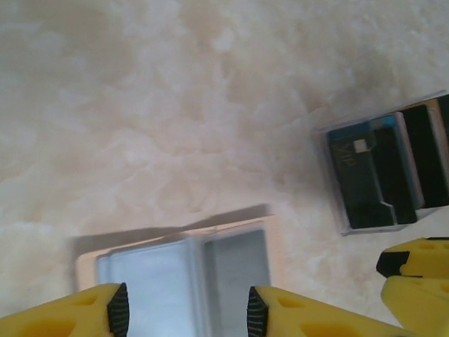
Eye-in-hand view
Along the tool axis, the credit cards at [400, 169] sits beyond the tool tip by 18.6 centimetres.
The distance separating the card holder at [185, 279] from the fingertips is 14.2 centimetres.
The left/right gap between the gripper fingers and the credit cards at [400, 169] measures 17.5 centimetres to the right.
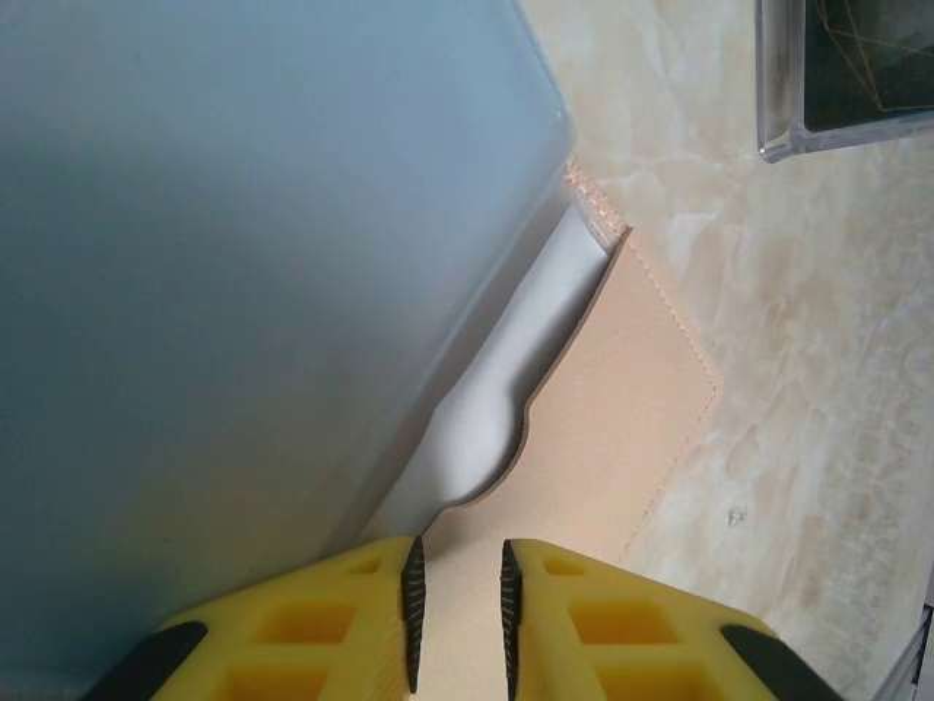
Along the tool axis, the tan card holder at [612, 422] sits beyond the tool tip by 4.3 centimetres.
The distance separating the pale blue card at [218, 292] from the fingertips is 5.7 centimetres.
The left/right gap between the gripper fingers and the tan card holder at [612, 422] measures 3.4 centimetres to the right.
